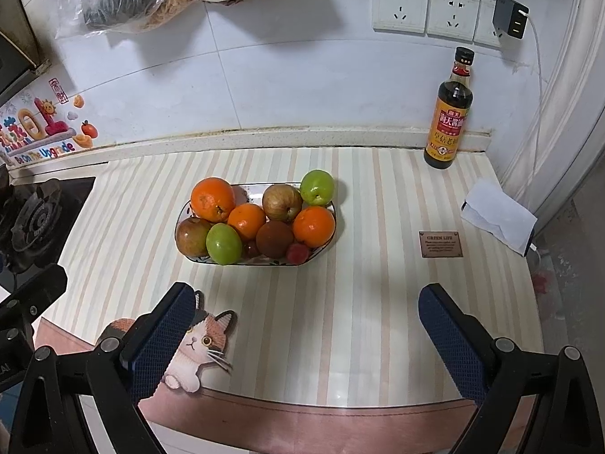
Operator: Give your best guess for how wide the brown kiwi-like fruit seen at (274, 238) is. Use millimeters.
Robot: 50 millimeters
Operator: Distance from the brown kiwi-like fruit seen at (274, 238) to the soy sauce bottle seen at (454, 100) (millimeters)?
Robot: 364 millimeters
